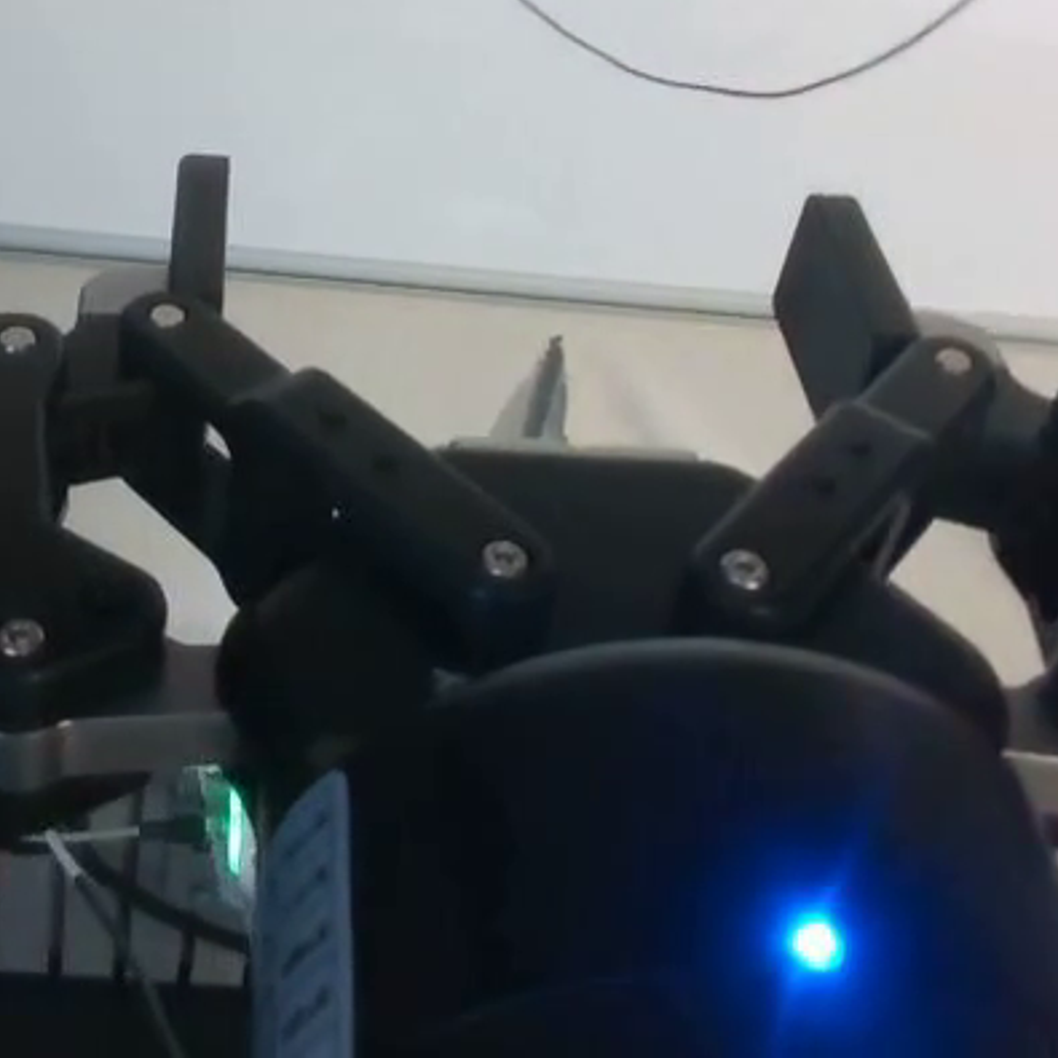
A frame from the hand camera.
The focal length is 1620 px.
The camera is 53.7 cm above the table.
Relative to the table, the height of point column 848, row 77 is 0.0 cm.
